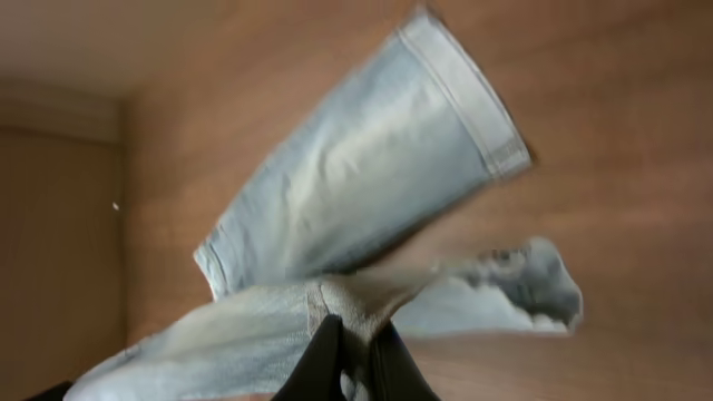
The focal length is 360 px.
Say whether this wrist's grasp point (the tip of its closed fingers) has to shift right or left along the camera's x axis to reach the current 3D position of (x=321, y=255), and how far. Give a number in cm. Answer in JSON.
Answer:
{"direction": "left", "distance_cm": 4.1}

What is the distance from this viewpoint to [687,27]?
0.254 m

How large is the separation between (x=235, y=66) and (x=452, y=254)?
0.466 m

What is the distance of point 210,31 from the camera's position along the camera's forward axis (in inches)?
25.34

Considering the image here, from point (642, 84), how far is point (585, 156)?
0.063m

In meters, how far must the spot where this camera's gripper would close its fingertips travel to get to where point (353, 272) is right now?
0.344

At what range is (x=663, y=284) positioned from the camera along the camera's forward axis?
10.21 inches

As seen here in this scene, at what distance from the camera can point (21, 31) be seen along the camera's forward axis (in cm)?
60.1

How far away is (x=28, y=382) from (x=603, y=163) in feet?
3.514

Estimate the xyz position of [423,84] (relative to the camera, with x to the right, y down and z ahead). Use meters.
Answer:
(0.075, -0.122, 0.382)

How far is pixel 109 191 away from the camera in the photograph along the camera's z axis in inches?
35.17

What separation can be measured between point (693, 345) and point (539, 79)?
0.228 m

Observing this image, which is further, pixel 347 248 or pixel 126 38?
pixel 126 38

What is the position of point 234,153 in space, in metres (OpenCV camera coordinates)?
(-0.194, -0.075, 0.592)

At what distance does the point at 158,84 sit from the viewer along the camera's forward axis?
2.531ft

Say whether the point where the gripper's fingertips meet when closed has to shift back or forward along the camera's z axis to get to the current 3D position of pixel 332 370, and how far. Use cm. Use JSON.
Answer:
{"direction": "back", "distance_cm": 3.0}

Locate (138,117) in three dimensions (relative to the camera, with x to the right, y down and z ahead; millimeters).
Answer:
(-499, -190, 836)

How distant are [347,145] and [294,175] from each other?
9.9 centimetres

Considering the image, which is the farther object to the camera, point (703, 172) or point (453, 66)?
point (453, 66)

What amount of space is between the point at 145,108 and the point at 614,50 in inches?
33.93

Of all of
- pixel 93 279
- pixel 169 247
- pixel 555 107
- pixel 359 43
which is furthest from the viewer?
pixel 93 279

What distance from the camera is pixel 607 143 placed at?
0.282m

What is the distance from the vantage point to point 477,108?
346 mm

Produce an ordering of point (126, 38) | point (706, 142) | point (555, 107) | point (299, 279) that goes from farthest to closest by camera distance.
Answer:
point (126, 38) → point (299, 279) → point (555, 107) → point (706, 142)

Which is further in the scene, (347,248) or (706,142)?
(347,248)

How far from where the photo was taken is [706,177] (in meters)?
0.247

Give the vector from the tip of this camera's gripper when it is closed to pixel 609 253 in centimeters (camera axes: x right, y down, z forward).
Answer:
(20.0, 0.7, 18.4)
